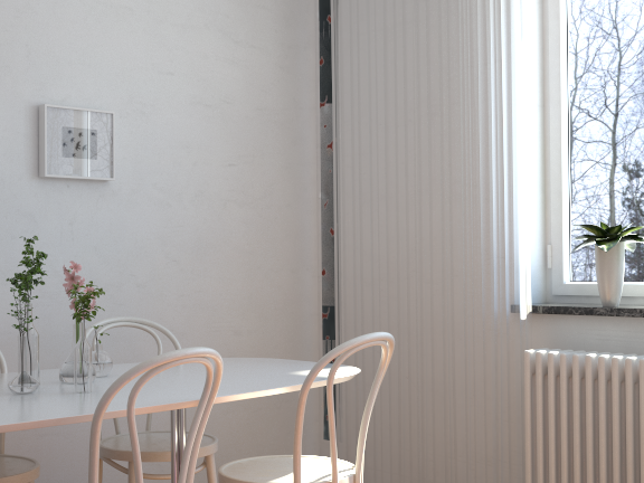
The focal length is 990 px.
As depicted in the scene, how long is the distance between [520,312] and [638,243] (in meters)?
0.53

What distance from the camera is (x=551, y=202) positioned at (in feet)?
13.4

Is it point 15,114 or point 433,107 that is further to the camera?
point 433,107

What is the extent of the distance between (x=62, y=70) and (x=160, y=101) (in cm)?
47

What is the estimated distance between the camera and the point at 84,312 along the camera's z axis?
9.31 feet

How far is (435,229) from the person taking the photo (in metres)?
4.14

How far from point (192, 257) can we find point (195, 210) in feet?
0.66

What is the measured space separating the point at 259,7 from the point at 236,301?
4.39 feet

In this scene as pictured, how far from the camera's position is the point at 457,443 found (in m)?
4.05

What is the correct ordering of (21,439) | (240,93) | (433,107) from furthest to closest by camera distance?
(240,93) > (433,107) > (21,439)

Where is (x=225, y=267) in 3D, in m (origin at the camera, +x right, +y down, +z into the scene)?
(-0.42, 0.12, 4.33)

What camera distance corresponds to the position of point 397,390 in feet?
14.1

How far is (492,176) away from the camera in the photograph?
3962 millimetres

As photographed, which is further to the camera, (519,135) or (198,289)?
(198,289)

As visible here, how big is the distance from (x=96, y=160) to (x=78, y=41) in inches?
18.4

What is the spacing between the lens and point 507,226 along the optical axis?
12.7 feet

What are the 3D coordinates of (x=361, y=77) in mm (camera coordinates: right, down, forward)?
(174, -727, 4429)

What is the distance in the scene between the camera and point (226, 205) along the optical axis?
434cm

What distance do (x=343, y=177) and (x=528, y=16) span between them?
105cm

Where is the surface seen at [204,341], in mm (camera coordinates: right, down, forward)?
(-508, 431, 4237)

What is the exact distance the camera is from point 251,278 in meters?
4.43

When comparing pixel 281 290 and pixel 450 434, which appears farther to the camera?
pixel 281 290

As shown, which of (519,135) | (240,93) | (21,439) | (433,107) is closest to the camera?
(21,439)
